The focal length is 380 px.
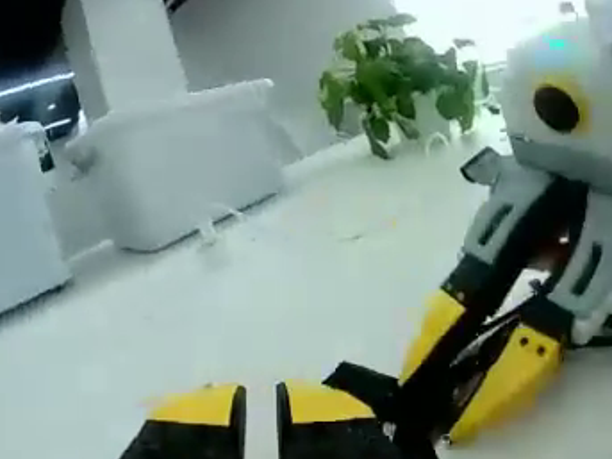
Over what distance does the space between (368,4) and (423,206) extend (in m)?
2.521

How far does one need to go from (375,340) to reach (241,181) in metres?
0.556

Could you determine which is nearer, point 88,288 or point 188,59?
point 88,288

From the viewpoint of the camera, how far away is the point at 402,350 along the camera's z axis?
213 millimetres

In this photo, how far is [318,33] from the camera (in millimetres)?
2740

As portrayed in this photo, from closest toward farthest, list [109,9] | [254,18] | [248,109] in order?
[248,109], [109,9], [254,18]

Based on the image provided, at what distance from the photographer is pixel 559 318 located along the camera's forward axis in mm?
128

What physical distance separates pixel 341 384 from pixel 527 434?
0.094m

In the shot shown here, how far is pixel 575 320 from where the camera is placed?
12.3 cm

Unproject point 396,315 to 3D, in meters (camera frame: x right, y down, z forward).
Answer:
(0.063, 0.059, 0.251)

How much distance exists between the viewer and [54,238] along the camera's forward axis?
518mm

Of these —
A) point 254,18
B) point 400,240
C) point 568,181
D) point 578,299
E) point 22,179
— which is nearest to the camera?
point 578,299

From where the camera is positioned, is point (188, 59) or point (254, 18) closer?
point (254, 18)

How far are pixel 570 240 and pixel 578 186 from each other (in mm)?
28

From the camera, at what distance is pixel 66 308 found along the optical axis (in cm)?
43.9

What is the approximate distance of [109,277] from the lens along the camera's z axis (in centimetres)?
53.7

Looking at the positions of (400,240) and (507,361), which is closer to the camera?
(507,361)

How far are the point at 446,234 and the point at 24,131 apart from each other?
60.0 centimetres

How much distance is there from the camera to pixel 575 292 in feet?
0.421

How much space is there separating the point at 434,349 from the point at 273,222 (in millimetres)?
451

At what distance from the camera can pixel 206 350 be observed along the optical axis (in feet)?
0.891

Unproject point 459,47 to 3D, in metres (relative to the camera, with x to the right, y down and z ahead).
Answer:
(0.373, -0.413, 0.757)

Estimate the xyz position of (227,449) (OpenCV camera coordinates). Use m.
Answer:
(-0.016, 0.049, 0.071)
